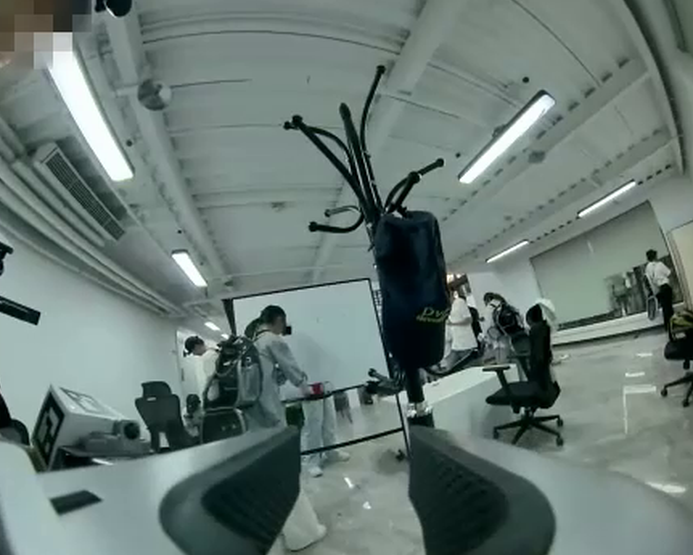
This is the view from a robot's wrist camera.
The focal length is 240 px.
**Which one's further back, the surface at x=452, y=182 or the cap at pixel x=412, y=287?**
I think the surface at x=452, y=182.

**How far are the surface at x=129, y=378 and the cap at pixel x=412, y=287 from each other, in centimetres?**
roughly 431.6 centimetres

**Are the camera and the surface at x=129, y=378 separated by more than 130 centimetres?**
Yes

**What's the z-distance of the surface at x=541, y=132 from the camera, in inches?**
Around 83.9 inches.

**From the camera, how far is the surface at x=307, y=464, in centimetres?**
Roughly 197.1 centimetres.

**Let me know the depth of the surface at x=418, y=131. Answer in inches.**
Approximately 84.9 inches.

